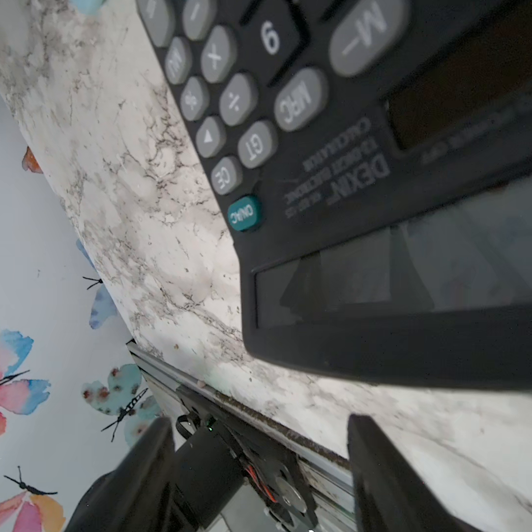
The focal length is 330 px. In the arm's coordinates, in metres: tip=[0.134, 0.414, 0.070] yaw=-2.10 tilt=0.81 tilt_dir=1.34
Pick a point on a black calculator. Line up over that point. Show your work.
Black calculator: pixel (455, 125)
Going straight down, the gripper lands at: (371, 311)
Error right in the image ≈ 0.012 m
Error up in the image ≈ 0.078 m
Image right, in the arm's axes = (cos(yaw), sin(yaw)) = (cos(-2.10), sin(-2.10)) = (-0.505, -0.863)
Image up, in the arm's axes = (-sin(yaw), cos(yaw)) = (0.863, -0.505)
Move = error right · image right + error up · image up = 0.012 · (-0.505, -0.863) + 0.078 · (0.863, -0.505) = (0.061, -0.050) m
New position = tip + move = (0.134, 0.414) + (0.061, -0.050) = (0.195, 0.364) m
Distance to move = √(0.061² + (-0.050)²) = 0.079 m
Already lined up (within 0.02 m)? 0.079 ≥ 0.02, so no
